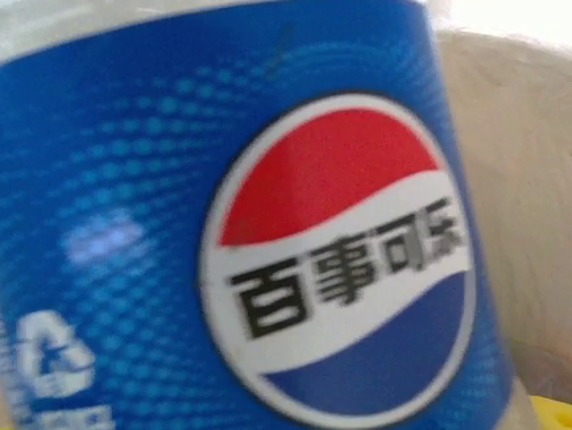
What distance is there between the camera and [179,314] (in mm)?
52

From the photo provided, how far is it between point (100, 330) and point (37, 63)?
0.085 ft

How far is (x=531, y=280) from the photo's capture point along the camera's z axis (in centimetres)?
23.0

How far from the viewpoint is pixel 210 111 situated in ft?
0.170

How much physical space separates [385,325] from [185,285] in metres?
0.022

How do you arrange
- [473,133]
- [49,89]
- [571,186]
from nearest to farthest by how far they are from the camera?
[49,89], [571,186], [473,133]

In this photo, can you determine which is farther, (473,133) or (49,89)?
(473,133)

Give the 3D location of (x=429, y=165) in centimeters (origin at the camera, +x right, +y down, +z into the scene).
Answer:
(1.7, -0.6, 6.1)

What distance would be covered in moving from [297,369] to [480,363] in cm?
2.5

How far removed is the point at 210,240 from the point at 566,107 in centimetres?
17.2

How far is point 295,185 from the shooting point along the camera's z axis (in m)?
0.054

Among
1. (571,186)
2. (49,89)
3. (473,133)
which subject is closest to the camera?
(49,89)

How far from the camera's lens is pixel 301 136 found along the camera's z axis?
54 mm

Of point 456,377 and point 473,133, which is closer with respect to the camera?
point 456,377

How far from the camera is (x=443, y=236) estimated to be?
0.061 m

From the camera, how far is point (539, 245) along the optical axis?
21.6 centimetres

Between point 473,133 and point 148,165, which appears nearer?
point 148,165

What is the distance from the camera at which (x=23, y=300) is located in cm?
5.4

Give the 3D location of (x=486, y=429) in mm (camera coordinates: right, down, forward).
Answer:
(25, 27, 62)

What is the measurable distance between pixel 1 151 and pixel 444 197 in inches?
1.88

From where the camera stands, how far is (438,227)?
2.38 inches

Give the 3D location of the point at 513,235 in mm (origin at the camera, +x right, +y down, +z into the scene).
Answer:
(105, 9, 231)

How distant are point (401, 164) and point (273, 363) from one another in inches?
1.02
